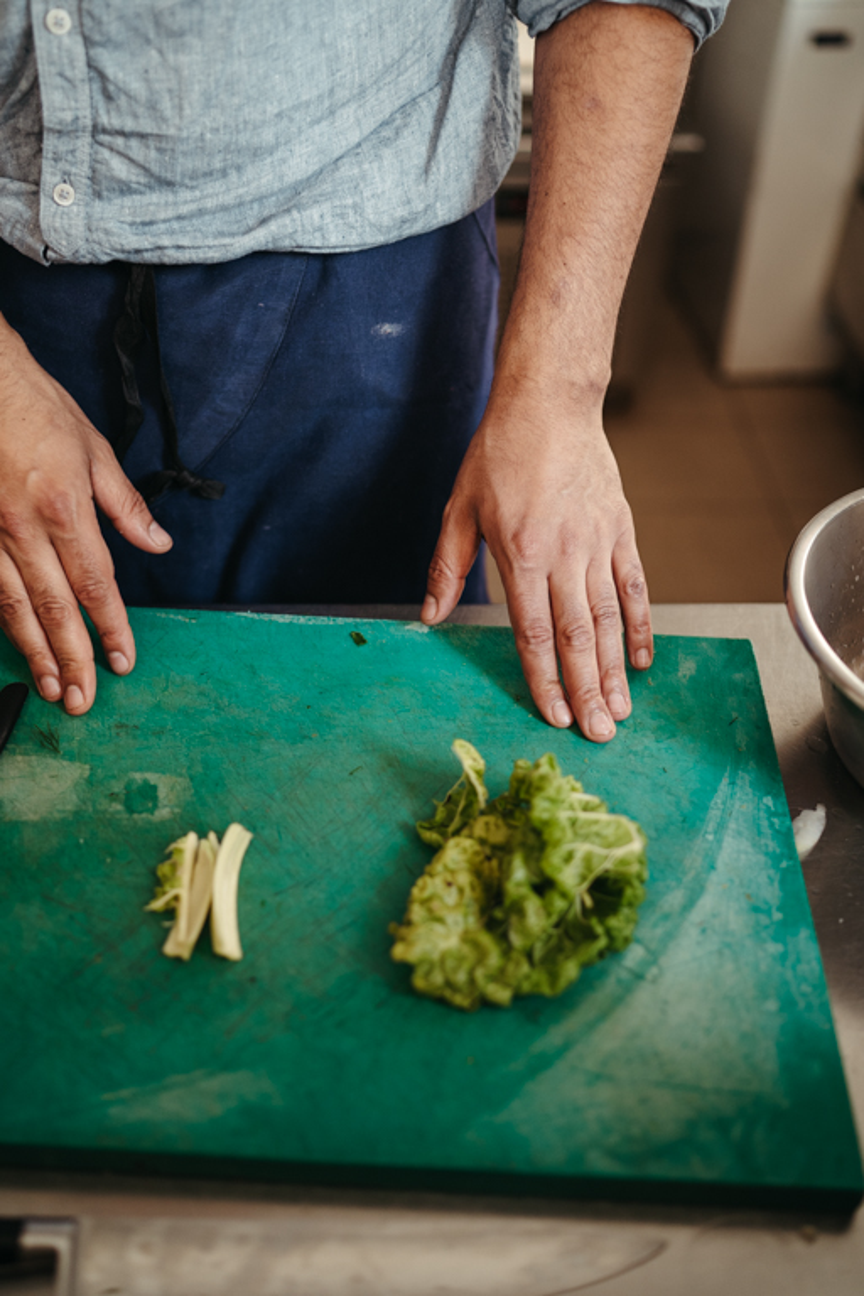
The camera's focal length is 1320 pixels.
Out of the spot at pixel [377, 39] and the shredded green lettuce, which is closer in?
shredded green lettuce

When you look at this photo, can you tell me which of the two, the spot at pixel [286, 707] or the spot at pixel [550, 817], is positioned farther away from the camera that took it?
spot at pixel [286, 707]

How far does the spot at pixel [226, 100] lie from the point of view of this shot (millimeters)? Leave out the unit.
770

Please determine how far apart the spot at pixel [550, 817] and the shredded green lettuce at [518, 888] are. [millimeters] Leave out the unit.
38

